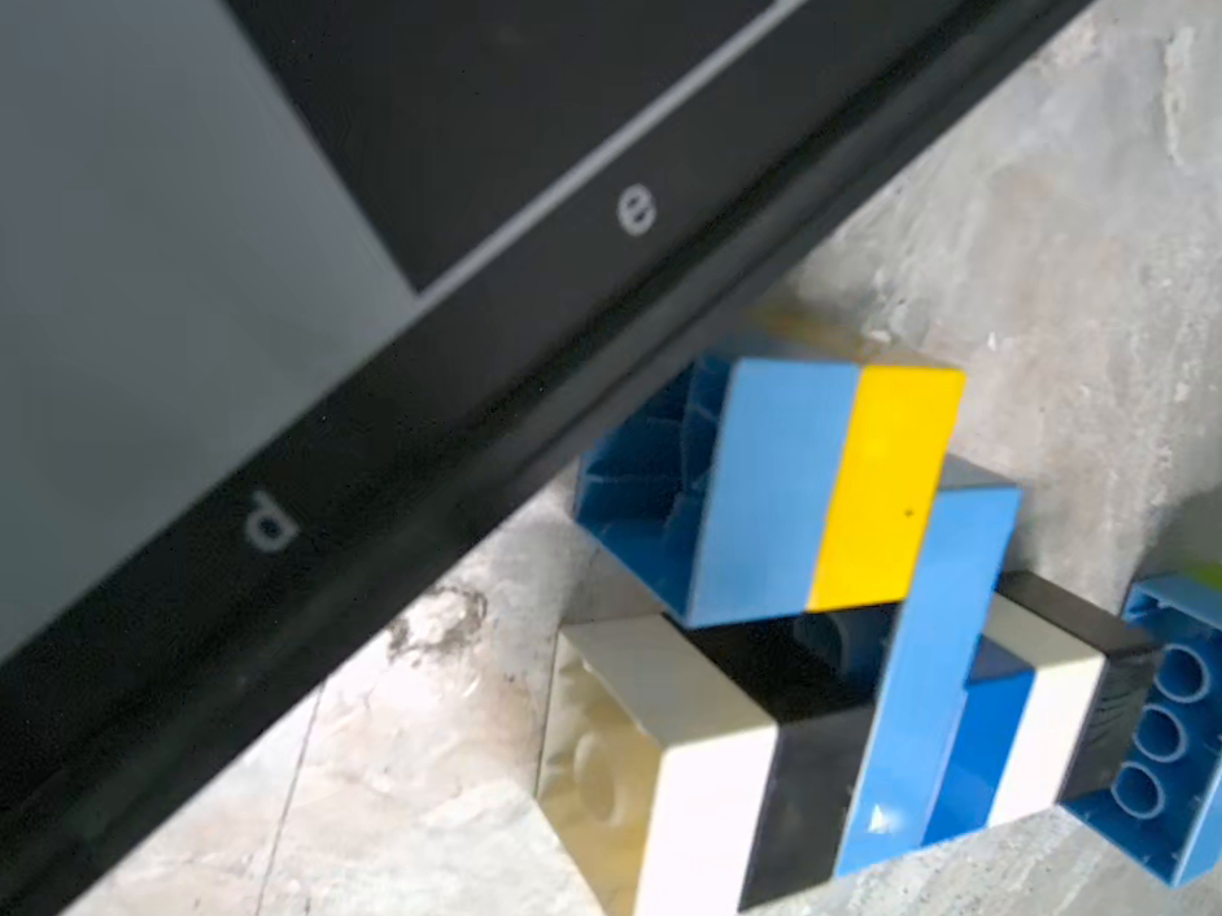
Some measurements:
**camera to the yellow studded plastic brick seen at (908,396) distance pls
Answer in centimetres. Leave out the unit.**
11.3

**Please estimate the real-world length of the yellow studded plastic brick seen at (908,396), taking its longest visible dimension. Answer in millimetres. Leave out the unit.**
32

